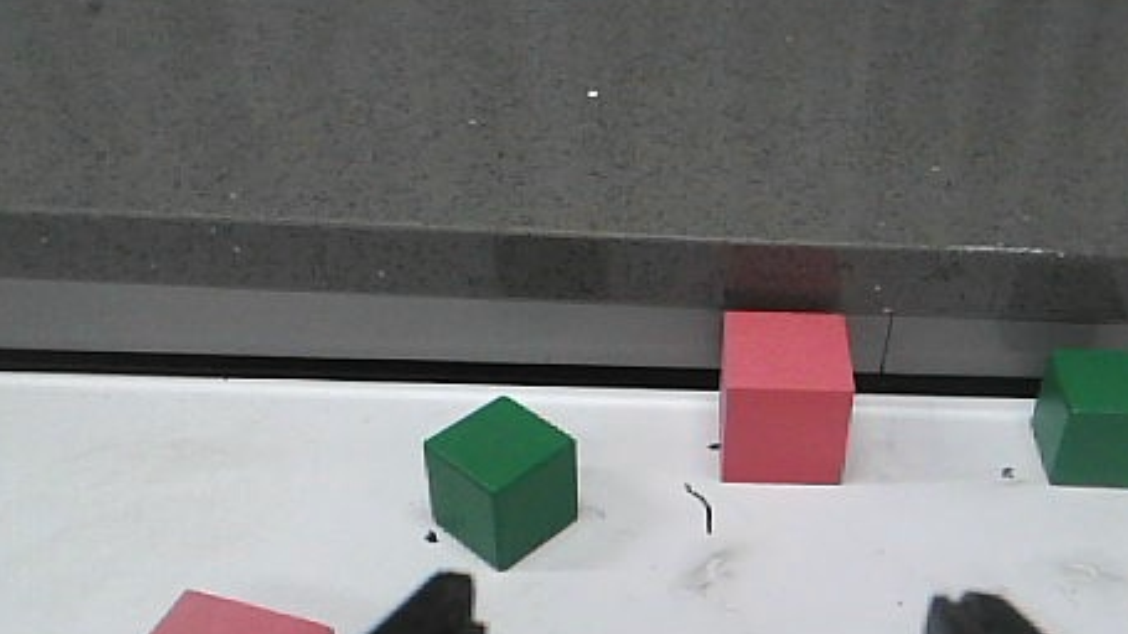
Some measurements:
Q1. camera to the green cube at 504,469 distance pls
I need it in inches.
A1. 20.4 inches

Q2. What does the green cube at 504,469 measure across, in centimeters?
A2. 7.1 centimeters

